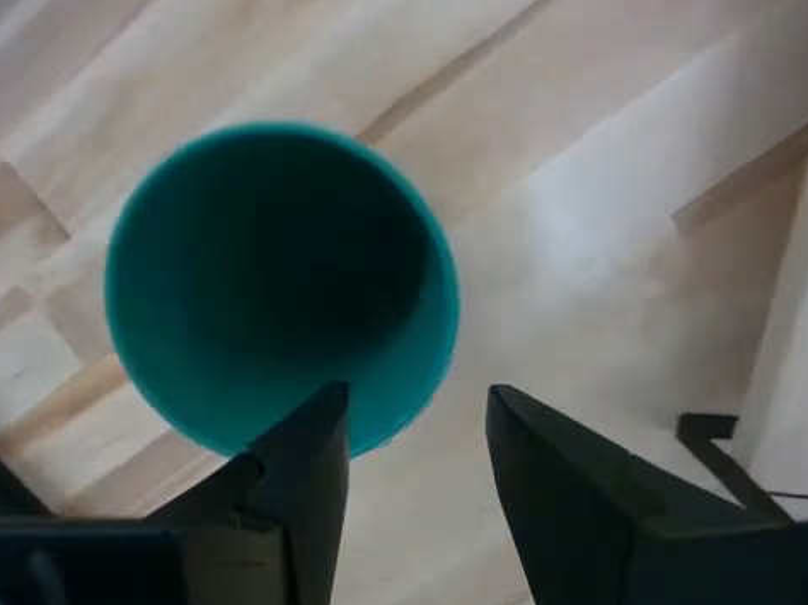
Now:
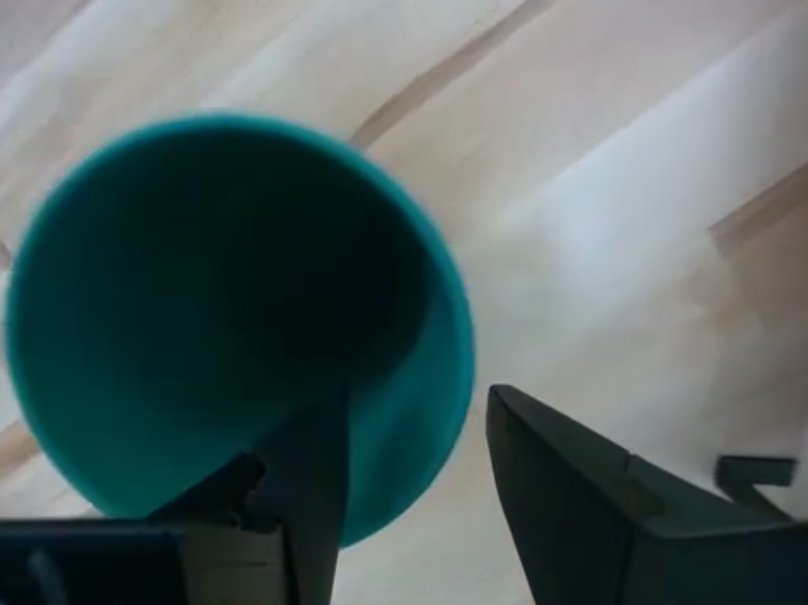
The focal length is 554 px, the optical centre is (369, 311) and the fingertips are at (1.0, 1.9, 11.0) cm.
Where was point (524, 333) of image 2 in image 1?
[506, 306]
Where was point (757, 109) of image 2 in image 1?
[713, 110]
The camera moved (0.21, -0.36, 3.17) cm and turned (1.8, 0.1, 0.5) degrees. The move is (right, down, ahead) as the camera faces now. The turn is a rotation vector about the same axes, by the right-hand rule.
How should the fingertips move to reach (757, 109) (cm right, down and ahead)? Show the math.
In image 1: (713, 110)
Lens distortion: small
With the camera's turn undone = (713, 110) rotated by (-1.8, -0.1, -0.5) degrees = (706, 127)
Disparity in x = 706 - 757 = -51 px
Pixels from centre = 706 - 369 = 337 px
Depth = (focal length * move right - pixels from centre * move ahead) / disparity = (554 * 0.21 - 337 * 3.17) / (-51) = (116.34 - 1068.29) / (-51) = -951.95 / (-51) = 18.7 cm
Right of the camera ~ 13.3 cm
Down from the camera ~ -6.9 cm
From the fingertips = (right, down, depth) - fingertips = (13.3, -6.9, 18.7) - (1.0, 1.9, 11.0) = (12.3, -8.8, 7.7) cm
Between the fingers? no
